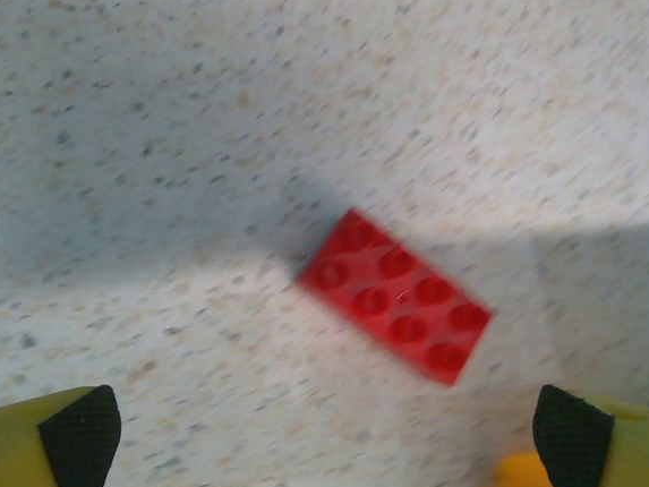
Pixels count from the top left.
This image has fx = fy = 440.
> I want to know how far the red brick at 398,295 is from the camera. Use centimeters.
Maybe 15 centimeters.
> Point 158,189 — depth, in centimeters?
Maybe 16 centimeters.
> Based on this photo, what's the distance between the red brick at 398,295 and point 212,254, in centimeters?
approx 7 centimeters
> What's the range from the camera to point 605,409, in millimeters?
78 millimeters.
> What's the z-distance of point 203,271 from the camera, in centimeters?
It's roughly 16 centimeters from the lens.
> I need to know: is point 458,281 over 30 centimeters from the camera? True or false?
false
